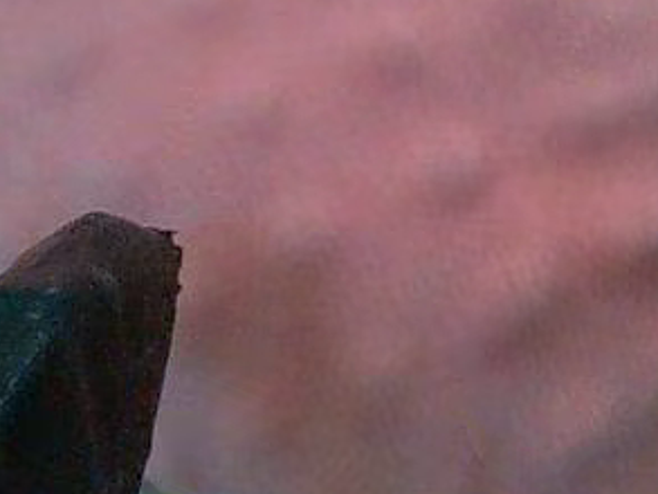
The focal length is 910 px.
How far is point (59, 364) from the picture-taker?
0.074m

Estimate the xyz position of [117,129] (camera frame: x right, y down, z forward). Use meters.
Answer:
(-0.028, -0.016, 0.126)

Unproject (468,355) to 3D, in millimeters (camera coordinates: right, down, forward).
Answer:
(18, 14, 117)

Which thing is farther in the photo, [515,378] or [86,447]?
[515,378]

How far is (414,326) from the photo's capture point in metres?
0.117

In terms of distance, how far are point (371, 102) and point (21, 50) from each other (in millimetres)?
51

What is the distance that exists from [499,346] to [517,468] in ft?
0.055

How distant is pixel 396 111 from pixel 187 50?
30mm

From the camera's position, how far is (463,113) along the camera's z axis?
4.81 inches

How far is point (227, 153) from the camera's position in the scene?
12.2 centimetres

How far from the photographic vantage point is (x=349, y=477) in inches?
4.86

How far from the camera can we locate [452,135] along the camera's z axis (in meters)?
0.121

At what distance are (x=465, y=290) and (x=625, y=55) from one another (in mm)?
40

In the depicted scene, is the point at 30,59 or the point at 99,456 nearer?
the point at 99,456

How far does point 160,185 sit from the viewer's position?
0.404ft

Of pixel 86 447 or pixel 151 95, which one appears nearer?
pixel 86 447

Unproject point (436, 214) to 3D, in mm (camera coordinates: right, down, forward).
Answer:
(14, -4, 119)

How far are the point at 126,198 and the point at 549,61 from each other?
0.060 m

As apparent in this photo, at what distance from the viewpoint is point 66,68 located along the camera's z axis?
0.130 m

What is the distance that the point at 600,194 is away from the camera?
0.392 feet
